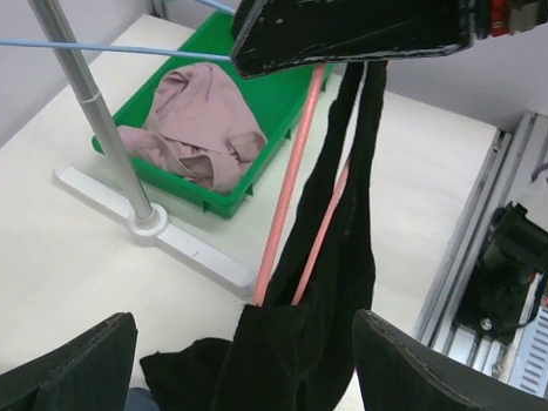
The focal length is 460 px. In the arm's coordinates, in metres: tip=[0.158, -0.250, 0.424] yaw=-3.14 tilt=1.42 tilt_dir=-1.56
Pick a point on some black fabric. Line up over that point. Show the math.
Black fabric: pixel (227, 397)
Going straight down, the gripper lands at: (255, 402)
Error right in the picture ≈ -0.014 m
Error up in the picture ≈ 0.002 m
Picture right, in the arm's axes = (cos(yaw), sin(yaw)) = (cos(-3.14), sin(-3.14)) = (-1.000, -0.002)
Picture up, in the arm's axes = (-sin(yaw), cos(yaw)) = (0.002, -1.000)
Move = error right × picture right + error up × picture up = -0.014 × (-1.000, -0.002) + 0.002 × (0.002, -1.000) = (0.014, -0.002) m
Target = tip + move = (0.158, -0.250) + (0.014, -0.002) = (0.172, -0.252) m
Distance to move = √(0.014² + (-0.002)²) = 0.014 m
Lined up already (within 0.02 m)? 0.014 < 0.02, so yes
